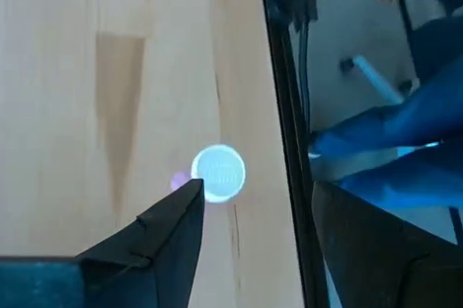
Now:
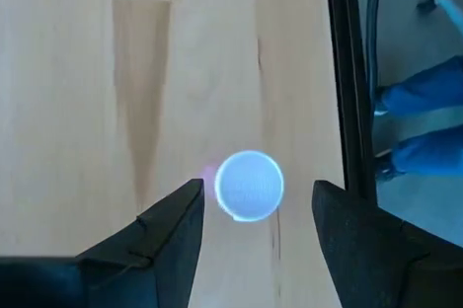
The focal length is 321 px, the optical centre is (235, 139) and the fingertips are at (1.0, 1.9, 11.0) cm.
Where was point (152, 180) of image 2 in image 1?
[127, 186]
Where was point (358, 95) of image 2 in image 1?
[297, 128]
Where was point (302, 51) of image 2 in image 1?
[251, 85]
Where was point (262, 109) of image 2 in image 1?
[220, 126]
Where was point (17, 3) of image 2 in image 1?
[10, 32]
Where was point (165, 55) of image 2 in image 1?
[140, 81]
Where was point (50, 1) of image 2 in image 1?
[41, 32]
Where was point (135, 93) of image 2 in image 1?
[114, 112]
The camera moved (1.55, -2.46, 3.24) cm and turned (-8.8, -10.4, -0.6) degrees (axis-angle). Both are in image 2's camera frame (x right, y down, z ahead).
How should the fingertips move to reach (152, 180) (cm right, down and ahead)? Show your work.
Same point in image 1: (127, 186)
Lens distortion: small
Corrected for the turn = (127, 186) rotated by (8.8, 10.4, 0.6) degrees = (189, 135)
Shift in y = 135 − 180 = -45 px
Pixels from centre = 135 − 139 = -4 px
Depth = (focal length × move down − pixels from centre × move ahead) ÷ shift = (321 × (-2.46) − (-4) × 3.24) ÷ (-45) = (-789.66 − (-12.96)) ÷ (-45) = -776.7 ÷ (-45) = 17.3 cm
Right of the camera = (x − centre x) × depth ÷ focal length = (152 − 235) × 17.3 ÷ 321 = -4.5 cm
Down from the camera = (y − centre y) × depth ÷ focal length = (180 − 139) × 17.3 ÷ 321 = 2.2 cm
Offset = (right, down, depth) − fingertips = (-4.5, 2.2, 17.3) − (1.0, 1.9, 11.0) = (-5.5, 0.3, 6.3) cm
If I closed now, would that point be between the fingertips? no
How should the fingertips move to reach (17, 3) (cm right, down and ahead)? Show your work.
Same point in image 1: (10, 32)
Lens distortion: small
Corrected for the turn = (10, 32) rotated by (8.8, 10.4, 0.6) degrees = (79, -14)
Shift in x = 79 − 17 = 62 px
Pixels from centre = 79 − 235 = -156 px
Depth = (focal length × move right − pixels from centre × move ahead) ÷ shift = (321 × 1.55 − (-156) × 3.24) ÷ 62 = (497.55 − (-505.44)) ÷ 62 = 1002.99 ÷ 62 = 16.2 cm
Right of the camera ≈ -11.2 cm
Down from the camera ≈ -6.9 cm
Offset = (right, down, depth) − fingertips = (-11.2, -6.9, 16.2) − (1.0, 1.9, 11.0) = (-12.2, -8.8, 5.2) cm
If I closed now, would that point be between the fingertips? no
